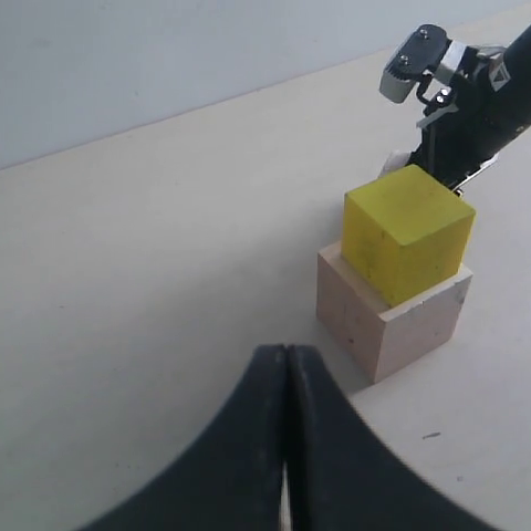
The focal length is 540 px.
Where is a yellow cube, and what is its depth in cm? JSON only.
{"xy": [406, 229], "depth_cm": 33.0}
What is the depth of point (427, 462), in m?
0.371
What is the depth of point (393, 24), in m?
0.788
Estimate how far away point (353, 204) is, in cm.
35.0
